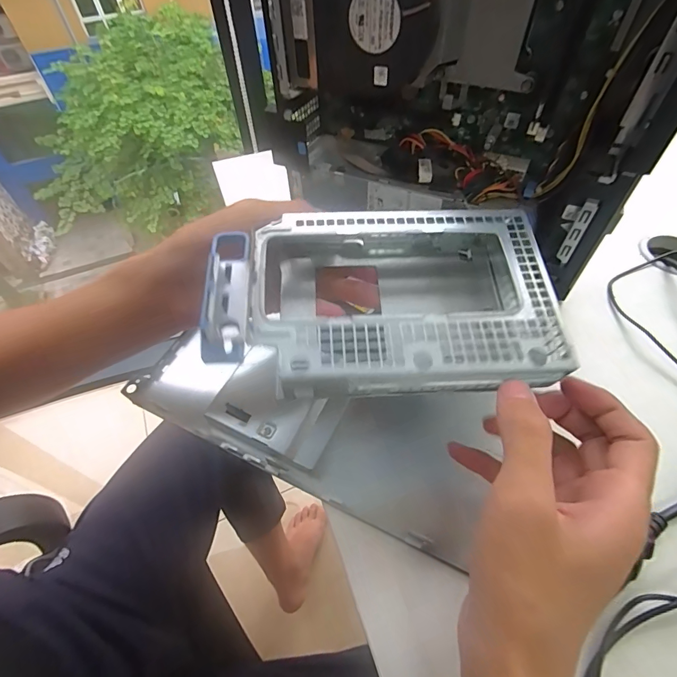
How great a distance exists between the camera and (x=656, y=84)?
252 mm

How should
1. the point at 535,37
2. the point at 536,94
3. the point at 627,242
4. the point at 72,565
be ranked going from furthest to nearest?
the point at 72,565 > the point at 627,242 > the point at 536,94 > the point at 535,37

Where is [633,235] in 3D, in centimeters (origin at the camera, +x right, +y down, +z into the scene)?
(32.6, -11.4, 42.7)

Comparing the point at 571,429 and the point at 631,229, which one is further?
the point at 631,229

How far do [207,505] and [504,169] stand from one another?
600 millimetres

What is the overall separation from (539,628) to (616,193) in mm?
297

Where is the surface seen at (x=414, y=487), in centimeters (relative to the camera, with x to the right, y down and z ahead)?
(5.5, 10.7, 27.9)

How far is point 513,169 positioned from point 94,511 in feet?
2.123

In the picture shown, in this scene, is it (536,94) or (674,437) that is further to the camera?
(536,94)

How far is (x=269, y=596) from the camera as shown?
2.877 ft

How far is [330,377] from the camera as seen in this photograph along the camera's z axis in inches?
7.66

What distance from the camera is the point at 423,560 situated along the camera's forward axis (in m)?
0.248

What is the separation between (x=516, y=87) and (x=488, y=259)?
17.5cm

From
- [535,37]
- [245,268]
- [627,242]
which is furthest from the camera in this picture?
[627,242]

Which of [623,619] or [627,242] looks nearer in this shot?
[623,619]

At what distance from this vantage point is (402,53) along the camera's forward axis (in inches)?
12.23

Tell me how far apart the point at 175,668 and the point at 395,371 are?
0.442 metres

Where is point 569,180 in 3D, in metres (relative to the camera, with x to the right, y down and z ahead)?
(0.194, -0.132, 0.323)

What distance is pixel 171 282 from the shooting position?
9.59 inches

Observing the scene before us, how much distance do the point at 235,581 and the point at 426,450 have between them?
0.816 metres

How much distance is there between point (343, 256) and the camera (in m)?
0.270

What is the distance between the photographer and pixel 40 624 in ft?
1.208

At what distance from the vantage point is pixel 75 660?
1.177ft
